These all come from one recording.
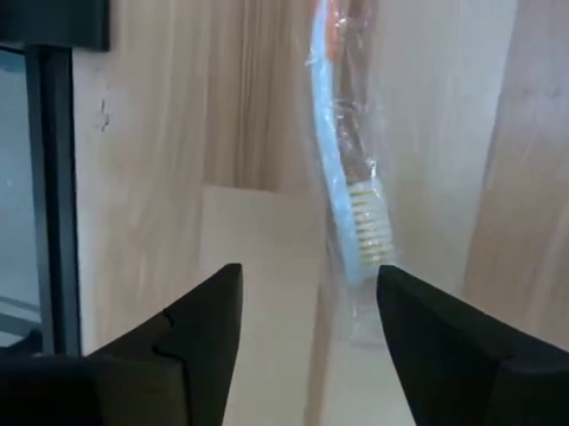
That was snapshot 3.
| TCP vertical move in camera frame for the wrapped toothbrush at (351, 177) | up |
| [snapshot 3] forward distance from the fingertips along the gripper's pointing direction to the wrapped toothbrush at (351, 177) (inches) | 0.8 |
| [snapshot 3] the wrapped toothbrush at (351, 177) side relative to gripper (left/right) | right |
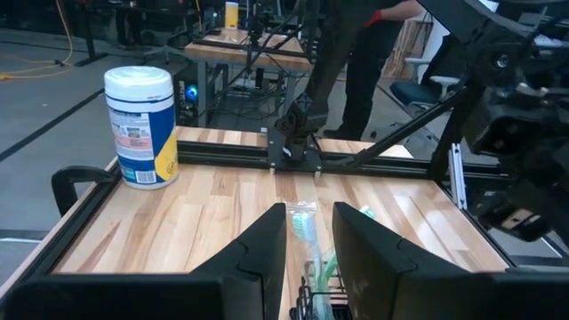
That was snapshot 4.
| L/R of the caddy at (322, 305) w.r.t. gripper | right |
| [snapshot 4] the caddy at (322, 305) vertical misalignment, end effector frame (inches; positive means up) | -7.6 |
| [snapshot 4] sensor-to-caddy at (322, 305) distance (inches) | 12.1 |
